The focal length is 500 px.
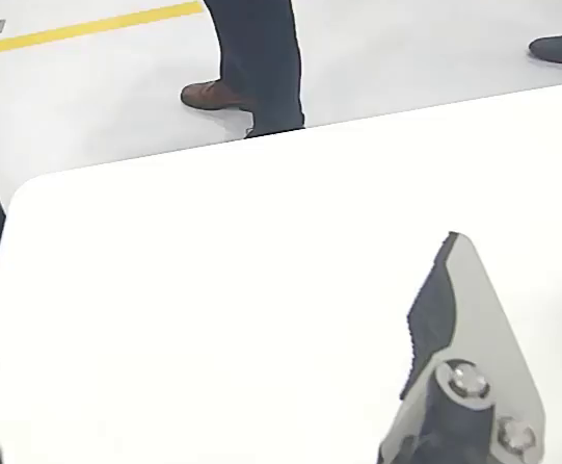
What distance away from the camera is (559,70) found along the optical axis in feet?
5.102

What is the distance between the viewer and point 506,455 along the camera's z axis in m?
0.091

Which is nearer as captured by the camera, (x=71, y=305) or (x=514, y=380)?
(x=514, y=380)

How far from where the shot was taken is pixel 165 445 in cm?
30.1

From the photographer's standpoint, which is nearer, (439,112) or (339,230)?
(339,230)

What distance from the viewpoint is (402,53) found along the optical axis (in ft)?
5.385

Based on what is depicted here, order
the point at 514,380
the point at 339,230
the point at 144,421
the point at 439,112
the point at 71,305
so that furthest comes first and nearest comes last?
1. the point at 439,112
2. the point at 339,230
3. the point at 71,305
4. the point at 144,421
5. the point at 514,380

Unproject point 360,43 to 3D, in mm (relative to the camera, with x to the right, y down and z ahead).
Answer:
(262, -620, 1681)

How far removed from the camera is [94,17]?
1.907 m

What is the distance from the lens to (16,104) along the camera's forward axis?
159.7 cm

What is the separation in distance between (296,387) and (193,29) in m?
1.729

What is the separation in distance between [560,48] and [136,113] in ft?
4.129

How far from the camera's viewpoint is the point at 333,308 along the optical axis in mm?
360

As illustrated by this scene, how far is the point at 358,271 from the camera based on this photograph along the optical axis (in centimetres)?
37.8

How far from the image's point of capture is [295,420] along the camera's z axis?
1.028ft

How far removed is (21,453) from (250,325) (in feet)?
0.565

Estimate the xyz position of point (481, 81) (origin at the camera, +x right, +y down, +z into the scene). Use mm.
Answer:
(576, -437, 1544)

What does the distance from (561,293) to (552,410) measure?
0.270 feet

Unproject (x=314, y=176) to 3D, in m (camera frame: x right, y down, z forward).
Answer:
(0.028, -0.047, 0.435)

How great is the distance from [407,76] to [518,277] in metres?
1.320

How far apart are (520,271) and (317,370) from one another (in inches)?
6.30

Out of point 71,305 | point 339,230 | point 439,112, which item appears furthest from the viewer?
point 439,112

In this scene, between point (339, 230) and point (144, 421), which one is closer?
point (144, 421)
